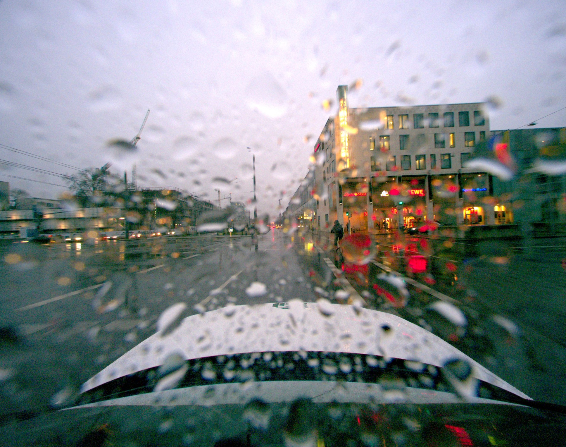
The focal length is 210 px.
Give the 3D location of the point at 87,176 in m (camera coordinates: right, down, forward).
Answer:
(-63.57, -14.32, 67.34)

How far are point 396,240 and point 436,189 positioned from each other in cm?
2741

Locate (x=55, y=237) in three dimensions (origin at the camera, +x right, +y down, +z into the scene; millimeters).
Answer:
(-51323, 3240, 46986)

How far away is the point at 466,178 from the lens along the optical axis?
38.9 metres

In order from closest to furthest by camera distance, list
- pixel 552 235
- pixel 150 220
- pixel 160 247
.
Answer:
1. pixel 552 235
2. pixel 160 247
3. pixel 150 220

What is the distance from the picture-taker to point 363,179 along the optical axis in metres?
37.9

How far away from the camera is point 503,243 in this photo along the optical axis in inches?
560

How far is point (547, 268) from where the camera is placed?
19.5 feet

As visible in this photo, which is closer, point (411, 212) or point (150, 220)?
point (150, 220)

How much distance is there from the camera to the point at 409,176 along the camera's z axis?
36.5 meters

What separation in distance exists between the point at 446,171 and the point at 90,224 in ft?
266

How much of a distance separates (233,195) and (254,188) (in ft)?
22.9

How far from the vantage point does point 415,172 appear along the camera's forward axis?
35.7 m

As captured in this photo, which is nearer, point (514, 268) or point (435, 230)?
point (514, 268)

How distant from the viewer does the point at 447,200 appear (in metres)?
38.8

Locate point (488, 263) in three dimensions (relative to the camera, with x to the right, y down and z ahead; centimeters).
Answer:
(666, 136, 700)

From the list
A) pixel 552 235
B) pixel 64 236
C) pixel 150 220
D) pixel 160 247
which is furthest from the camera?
pixel 64 236

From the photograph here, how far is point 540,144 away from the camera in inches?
282

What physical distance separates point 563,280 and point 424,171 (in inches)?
1439

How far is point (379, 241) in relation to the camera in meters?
15.1

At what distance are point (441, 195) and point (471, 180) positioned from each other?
19.7 ft

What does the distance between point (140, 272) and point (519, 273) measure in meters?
11.2
